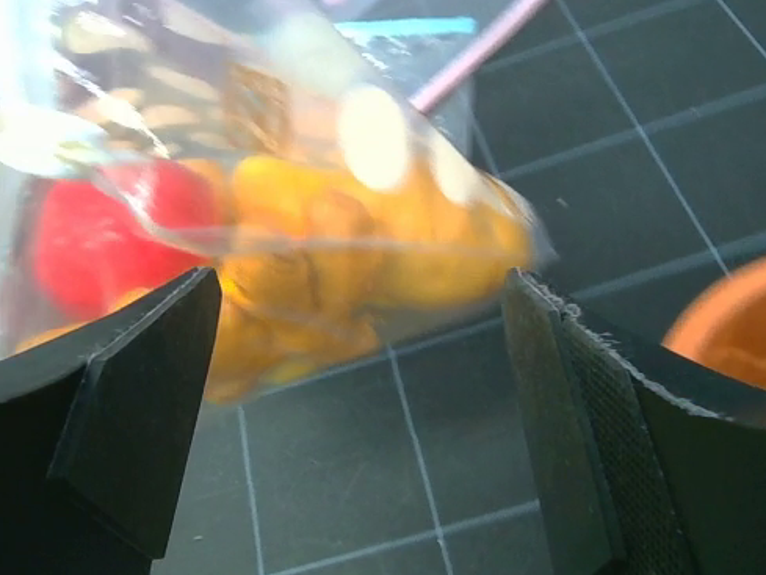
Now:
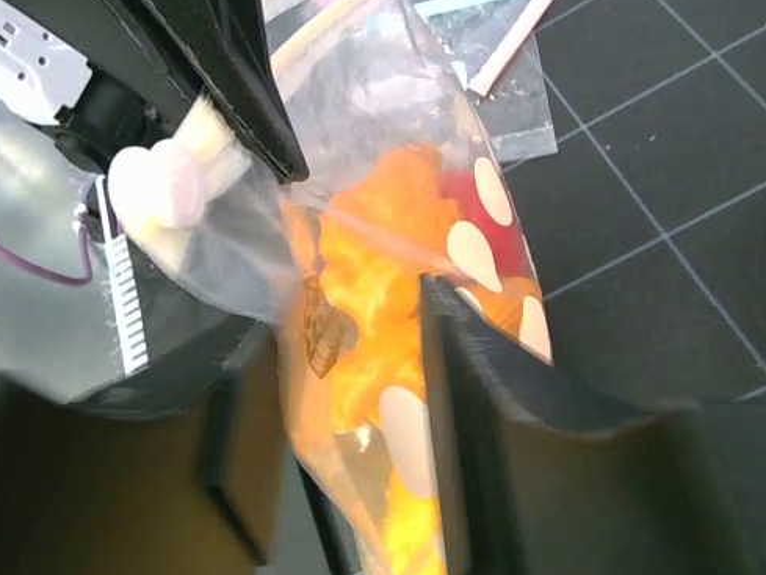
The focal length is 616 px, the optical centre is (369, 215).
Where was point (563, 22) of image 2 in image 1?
[502, 68]
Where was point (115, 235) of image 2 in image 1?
hidden
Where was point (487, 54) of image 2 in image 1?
[420, 84]
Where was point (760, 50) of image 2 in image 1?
[683, 134]
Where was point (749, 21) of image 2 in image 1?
[679, 103]
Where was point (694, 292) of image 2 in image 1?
hidden
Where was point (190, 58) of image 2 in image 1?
moved
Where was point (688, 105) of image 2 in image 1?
[603, 175]
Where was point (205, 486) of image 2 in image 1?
on the gripper
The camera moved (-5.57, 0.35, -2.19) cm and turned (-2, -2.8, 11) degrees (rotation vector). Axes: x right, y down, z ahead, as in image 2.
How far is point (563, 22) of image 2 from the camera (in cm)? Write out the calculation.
Match in image 1: (502, 68)
Lens distortion: small
With the camera's turn undone = (502, 68) rotated by (2, 2.8, -11) degrees = (502, 17)
Shift in x = 502 − 563 = -61 px
Pixels from centre = 502 − 369 = 133 px
Depth = (focal length × move right − pixels from centre × move ahead) ÷ shift = (616 × (-5.57) − 133 × (-2.19)) ÷ (-61) = (-3431.12 − (-291.27)) ÷ (-61) = -3139.85 ÷ (-61) = 51.5 cm
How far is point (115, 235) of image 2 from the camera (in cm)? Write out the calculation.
Match in image 1: hidden, so can't triangulate
Depth ≈ 59.7 cm
